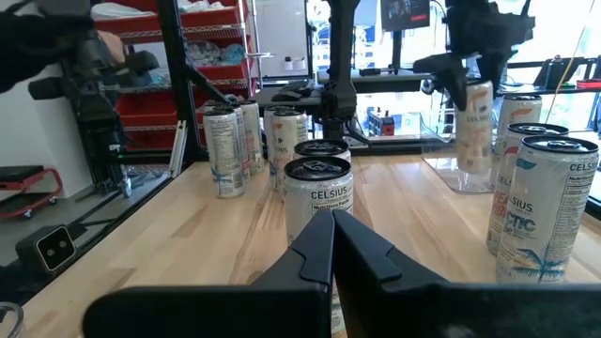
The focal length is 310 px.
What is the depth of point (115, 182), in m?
2.93
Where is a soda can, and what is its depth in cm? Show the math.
Pixel: (220, 118)
Endpoints: (218, 108), (233, 196)
Span in the image = sqrt((233 - 218)**2 + (196 - 108)**2) = 89 px
True span ~ 15.9 cm
Distance = focal length * true span / span in the image = 310 * 15.9 / 89 = 55.4 cm
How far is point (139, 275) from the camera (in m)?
0.37
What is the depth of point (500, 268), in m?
0.33
